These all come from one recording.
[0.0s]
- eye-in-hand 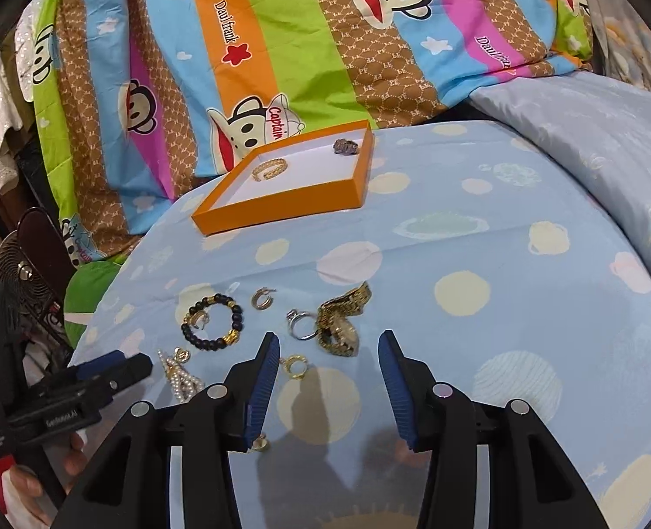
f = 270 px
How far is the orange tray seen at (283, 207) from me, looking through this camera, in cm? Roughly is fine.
26 cm

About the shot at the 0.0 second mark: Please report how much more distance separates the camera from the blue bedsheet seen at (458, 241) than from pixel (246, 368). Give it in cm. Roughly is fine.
9 cm

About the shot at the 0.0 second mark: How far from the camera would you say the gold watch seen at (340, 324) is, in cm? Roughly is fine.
15 cm

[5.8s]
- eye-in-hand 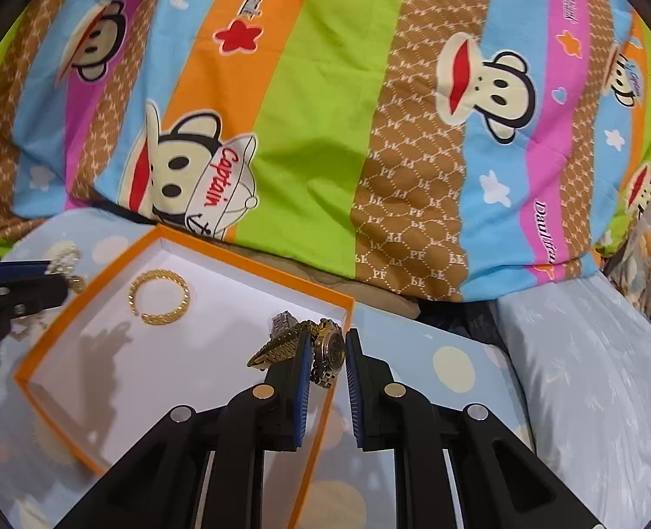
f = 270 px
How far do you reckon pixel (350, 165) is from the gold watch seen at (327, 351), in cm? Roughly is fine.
26 cm

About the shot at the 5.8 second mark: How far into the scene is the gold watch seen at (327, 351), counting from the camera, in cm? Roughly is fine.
11 cm

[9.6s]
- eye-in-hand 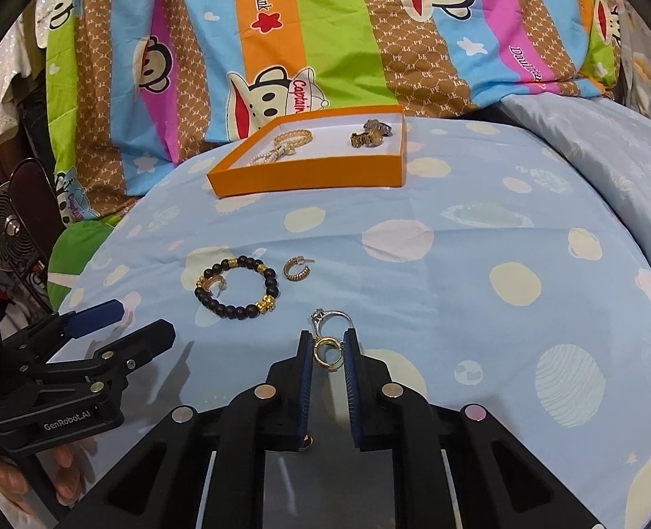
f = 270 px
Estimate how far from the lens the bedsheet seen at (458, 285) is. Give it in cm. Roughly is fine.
14 cm

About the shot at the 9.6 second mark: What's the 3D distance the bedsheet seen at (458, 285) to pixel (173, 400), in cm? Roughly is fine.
18 cm

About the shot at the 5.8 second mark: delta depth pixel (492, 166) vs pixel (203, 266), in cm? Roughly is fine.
9 cm

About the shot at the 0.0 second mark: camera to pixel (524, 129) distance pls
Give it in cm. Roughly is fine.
24 cm

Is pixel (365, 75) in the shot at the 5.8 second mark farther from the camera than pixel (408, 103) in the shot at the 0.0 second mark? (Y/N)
N

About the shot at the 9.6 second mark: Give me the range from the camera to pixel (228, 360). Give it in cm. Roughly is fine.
14 cm

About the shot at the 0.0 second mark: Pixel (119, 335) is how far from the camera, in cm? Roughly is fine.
25 cm

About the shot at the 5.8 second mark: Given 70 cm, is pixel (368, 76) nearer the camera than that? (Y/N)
Y

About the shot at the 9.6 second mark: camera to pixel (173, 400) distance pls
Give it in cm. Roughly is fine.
13 cm

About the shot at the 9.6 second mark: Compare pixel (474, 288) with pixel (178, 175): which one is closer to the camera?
pixel (474, 288)

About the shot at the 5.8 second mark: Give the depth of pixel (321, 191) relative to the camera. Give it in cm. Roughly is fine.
33 cm

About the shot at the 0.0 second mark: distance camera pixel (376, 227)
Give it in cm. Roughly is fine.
22 cm

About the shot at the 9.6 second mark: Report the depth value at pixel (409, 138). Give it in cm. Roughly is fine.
30 cm

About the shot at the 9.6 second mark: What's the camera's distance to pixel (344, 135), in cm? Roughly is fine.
35 cm

